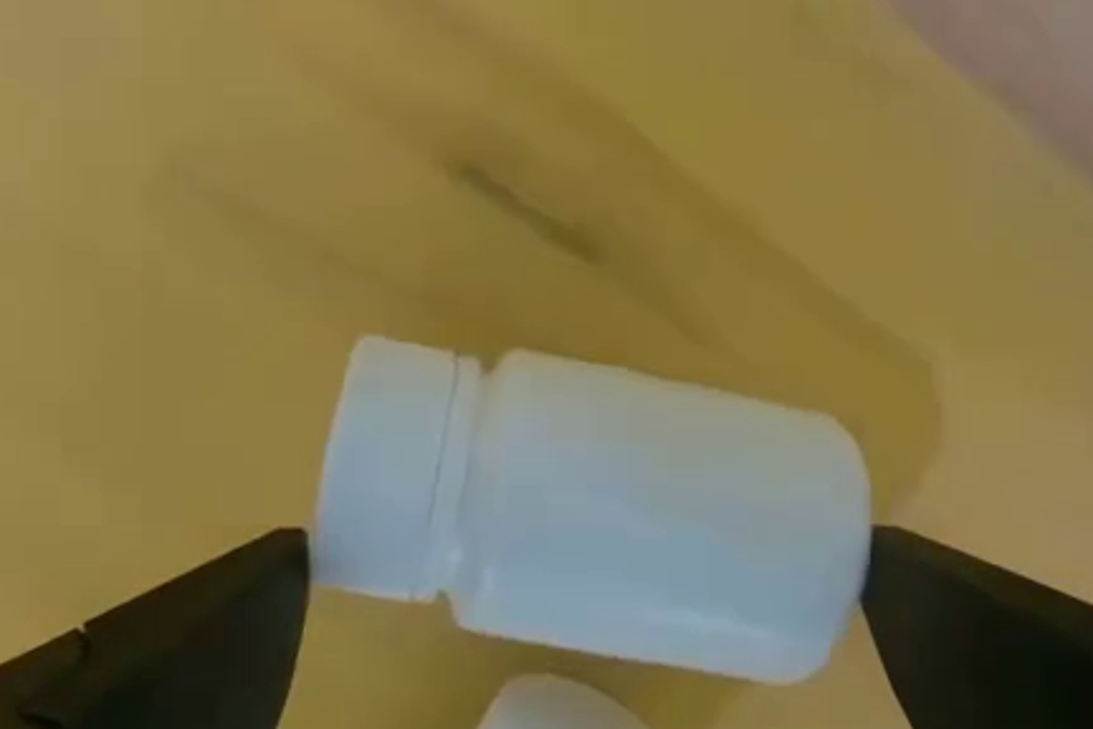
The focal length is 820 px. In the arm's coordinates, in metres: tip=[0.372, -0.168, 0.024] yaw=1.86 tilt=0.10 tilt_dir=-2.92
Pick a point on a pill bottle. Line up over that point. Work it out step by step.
Pill bottle: at (598, 507)
Spot straight below the gripper: (589, 556)
Error right in the picture ≈ 0.001 m
Error up in the picture ≈ 0.009 m
Picture right, in the arm's axes = (cos(yaw), sin(yaw)) = (cos(1.86), sin(1.86)) = (-0.285, 0.958)
Picture up, in the arm's axes = (-sin(yaw), cos(yaw)) = (-0.958, -0.285)
Move = error right × picture right + error up × picture up = 0.001 × (-0.285, 0.958) + 0.009 × (-0.958, -0.285) = (-0.009, -0.002) m
Target = tip + move = (0.372, -0.168) + (-0.009, -0.002) = (0.363, -0.170) m
Length of the move = √((-0.009)² + (-0.002)²) = 0.009 m
Already lined up (within 0.02 m)? 0.009 < 0.02, so yes
